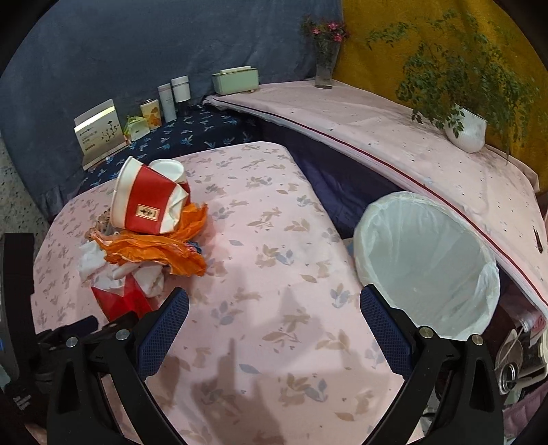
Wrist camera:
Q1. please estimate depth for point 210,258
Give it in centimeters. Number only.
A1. 26.0

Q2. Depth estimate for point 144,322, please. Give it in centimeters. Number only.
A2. 7.2

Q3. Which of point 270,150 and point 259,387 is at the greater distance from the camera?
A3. point 270,150

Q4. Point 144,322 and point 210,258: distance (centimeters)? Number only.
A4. 19.1

